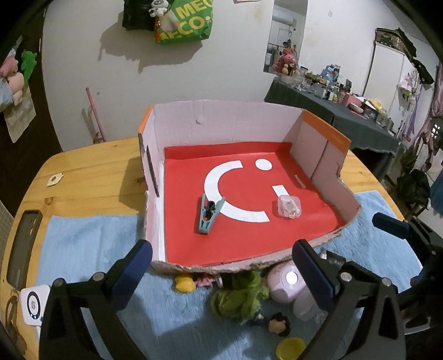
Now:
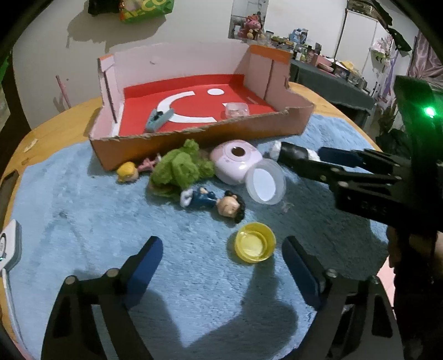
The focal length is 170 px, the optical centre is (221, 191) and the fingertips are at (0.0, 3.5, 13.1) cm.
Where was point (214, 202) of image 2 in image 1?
[266, 324]
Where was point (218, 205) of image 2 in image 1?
[269, 326]
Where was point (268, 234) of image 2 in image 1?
[301, 345]
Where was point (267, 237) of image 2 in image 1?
[300, 347]
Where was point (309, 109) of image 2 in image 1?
[355, 211]
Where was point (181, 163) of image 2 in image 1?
[249, 306]
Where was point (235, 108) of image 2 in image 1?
[288, 201]
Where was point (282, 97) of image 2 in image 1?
[331, 185]
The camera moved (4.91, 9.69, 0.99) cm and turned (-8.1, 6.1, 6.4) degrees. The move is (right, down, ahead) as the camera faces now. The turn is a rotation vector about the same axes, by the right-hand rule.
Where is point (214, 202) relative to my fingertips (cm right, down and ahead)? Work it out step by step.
Same point in image 1: (266, 324)
Lens distortion: too large to triangulate
Estimated depth ≈ 13.7 cm
Right of the camera = (x − centre x) × depth / focal length = (214 − 221) × 13.7 / 170 = -0.6 cm
Down from the camera = (y − centre y) × depth / focal length = (202 − 191) × 13.7 / 170 = 0.9 cm
Offset = (right, down, depth) − fingertips = (-0.6, 0.9, 13.7) − (0.0, 3.5, 13.1) = (-0.6, -2.6, 0.6) cm
Would the fingertips close on that exact spot? no
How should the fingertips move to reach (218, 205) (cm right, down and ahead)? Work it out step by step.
Same point in image 1: (269, 326)
Lens distortion: too large to triangulate
Estimated depth ≈ 13.5 cm
Right of the camera = (x − centre x) × depth / focal length = (218 − 221) × 13.5 / 170 = -0.2 cm
Down from the camera = (y − centre y) × depth / focal length = (205 − 191) × 13.5 / 170 = 1.1 cm
Offset = (right, down, depth) − fingertips = (-0.2, 1.1, 13.5) − (0.0, 3.5, 13.1) = (-0.2, -2.4, 0.4) cm
Would the fingertips close on that exact spot? no
